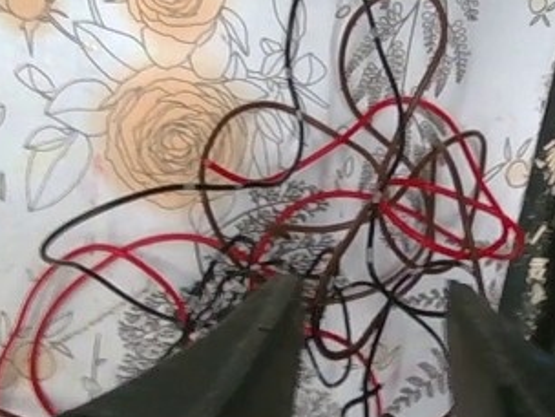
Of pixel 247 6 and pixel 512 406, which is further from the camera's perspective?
pixel 247 6

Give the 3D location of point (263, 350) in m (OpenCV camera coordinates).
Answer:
(-0.002, 0.021, 0.106)

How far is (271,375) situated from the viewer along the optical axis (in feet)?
0.372

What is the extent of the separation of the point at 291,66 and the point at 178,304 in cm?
7.8

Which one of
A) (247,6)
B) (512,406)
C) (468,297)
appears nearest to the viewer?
(512,406)

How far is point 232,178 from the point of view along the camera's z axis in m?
0.211

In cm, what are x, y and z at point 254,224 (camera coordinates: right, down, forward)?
(-0.6, 0.5, 21.5)

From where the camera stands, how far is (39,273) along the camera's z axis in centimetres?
21.4

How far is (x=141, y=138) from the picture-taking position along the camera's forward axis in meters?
0.206

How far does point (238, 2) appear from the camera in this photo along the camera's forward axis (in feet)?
0.655

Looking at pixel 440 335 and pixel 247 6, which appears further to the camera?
pixel 440 335

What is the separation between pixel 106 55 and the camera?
0.658 ft

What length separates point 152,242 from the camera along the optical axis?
0.702 ft

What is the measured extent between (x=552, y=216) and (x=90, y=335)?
14.9cm

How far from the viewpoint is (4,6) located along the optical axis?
7.70 inches

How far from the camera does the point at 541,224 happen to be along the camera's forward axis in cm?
22.7

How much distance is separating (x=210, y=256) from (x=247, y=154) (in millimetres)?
32

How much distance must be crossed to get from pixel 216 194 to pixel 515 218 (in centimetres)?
9.4

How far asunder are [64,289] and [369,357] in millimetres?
94

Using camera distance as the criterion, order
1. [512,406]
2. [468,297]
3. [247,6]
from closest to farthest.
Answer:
1. [512,406]
2. [468,297]
3. [247,6]

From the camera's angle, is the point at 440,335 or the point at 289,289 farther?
the point at 440,335

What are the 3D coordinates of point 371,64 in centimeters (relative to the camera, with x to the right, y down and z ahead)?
(2.8, -4.2, 20.6)

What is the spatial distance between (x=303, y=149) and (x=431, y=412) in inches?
3.91
